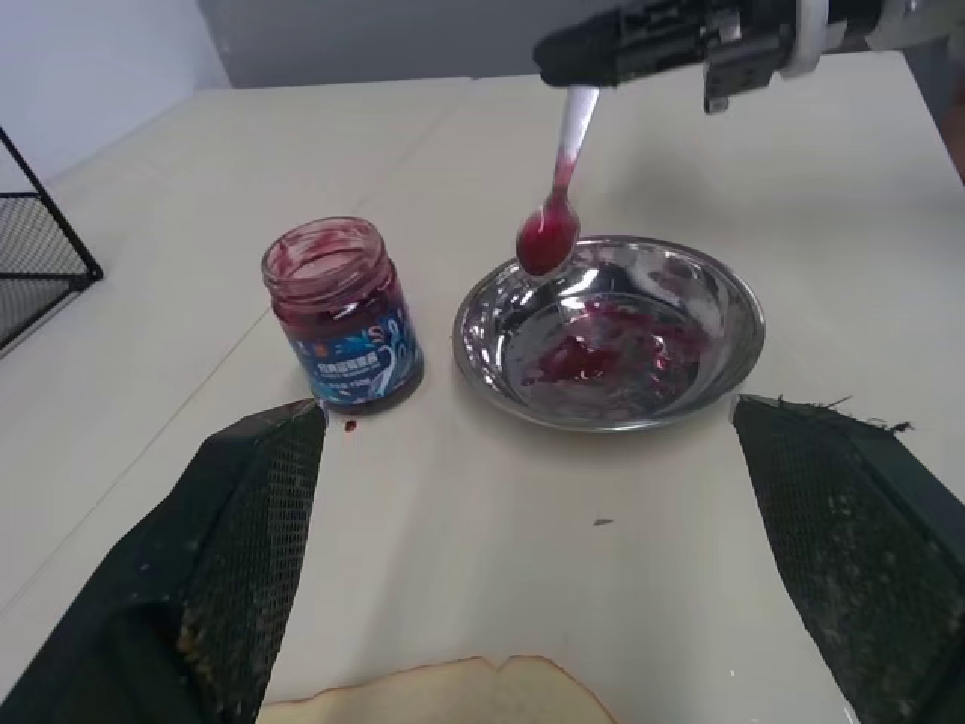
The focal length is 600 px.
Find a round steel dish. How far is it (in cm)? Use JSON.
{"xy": [655, 331], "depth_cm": 28.4}
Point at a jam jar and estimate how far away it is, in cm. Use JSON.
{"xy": [329, 275], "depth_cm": 23.7}
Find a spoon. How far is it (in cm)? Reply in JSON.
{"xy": [548, 234], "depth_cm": 29.0}
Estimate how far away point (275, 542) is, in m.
0.077
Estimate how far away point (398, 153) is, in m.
0.513
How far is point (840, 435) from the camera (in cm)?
7.5
